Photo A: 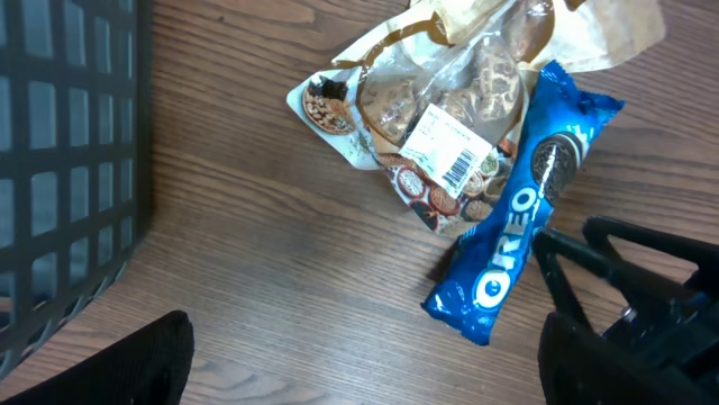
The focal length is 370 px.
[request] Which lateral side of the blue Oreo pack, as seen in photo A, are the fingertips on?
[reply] Left
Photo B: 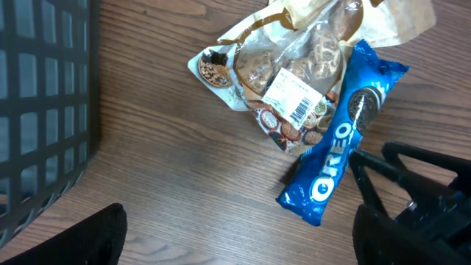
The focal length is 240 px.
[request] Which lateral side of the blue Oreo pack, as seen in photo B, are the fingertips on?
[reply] Left
